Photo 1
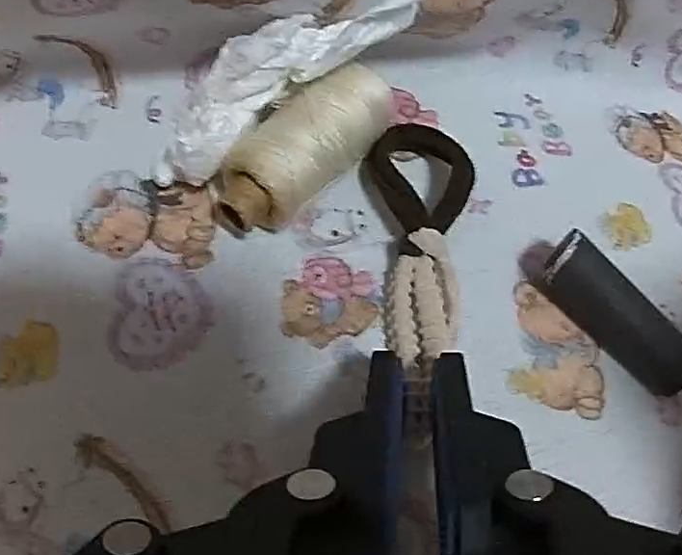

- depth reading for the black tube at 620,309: 13.7 cm
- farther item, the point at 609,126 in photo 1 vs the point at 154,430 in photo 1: The point at 609,126 in photo 1
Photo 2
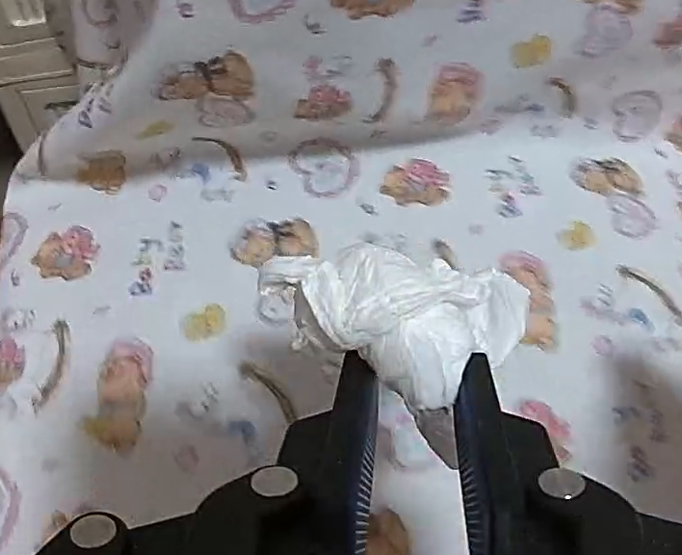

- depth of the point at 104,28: 25.7 cm
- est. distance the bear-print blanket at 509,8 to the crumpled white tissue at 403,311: 15.5 cm
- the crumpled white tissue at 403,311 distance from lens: 12.6 cm
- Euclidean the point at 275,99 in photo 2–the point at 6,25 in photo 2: 45.5 cm
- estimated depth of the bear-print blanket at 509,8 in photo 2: 21.4 cm
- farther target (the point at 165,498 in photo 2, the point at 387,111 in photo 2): The point at 387,111 in photo 2
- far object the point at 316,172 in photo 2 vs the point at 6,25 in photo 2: The point at 6,25 in photo 2
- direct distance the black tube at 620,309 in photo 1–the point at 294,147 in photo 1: 9.0 cm
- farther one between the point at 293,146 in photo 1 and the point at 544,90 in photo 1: The point at 544,90 in photo 1
